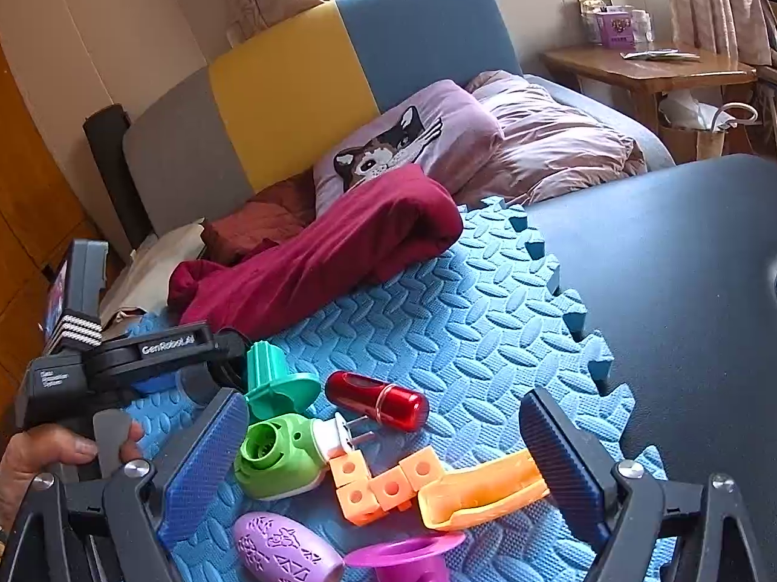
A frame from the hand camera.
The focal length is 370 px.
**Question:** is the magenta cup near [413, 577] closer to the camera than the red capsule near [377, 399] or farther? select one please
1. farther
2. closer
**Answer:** 2. closer

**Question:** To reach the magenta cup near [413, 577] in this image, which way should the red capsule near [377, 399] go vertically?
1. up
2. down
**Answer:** 2. down

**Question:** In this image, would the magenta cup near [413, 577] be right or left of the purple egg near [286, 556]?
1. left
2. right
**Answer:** 2. right

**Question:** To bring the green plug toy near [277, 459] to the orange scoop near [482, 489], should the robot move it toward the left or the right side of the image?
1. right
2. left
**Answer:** 1. right

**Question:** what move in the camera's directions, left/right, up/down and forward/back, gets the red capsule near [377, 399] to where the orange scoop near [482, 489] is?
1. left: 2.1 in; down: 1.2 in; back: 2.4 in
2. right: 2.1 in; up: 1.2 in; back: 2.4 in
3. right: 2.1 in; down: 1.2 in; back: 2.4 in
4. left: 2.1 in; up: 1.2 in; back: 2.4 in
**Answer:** 3. right: 2.1 in; down: 1.2 in; back: 2.4 in

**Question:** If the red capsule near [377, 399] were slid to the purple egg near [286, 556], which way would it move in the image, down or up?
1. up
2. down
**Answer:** 2. down

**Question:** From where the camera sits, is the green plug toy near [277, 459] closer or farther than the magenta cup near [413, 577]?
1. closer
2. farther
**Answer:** 2. farther

